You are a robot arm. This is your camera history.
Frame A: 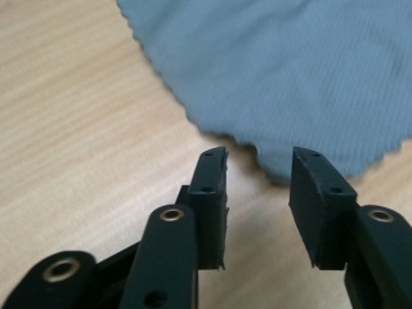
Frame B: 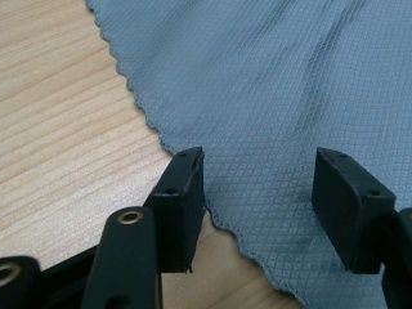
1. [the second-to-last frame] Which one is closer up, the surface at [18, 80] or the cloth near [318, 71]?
the cloth near [318, 71]
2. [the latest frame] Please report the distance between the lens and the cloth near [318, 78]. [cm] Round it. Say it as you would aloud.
thirteen centimetres
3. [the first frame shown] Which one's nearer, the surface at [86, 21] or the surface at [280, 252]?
the surface at [280, 252]
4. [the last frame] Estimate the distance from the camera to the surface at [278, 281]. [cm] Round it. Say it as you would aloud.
nine centimetres
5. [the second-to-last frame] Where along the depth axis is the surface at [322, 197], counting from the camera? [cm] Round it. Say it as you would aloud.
seven centimetres
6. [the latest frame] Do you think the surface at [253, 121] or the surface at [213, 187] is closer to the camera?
the surface at [213, 187]
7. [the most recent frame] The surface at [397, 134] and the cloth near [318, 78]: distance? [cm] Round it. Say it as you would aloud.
four centimetres
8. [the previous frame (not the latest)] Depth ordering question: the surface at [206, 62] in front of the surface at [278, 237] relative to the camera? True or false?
false
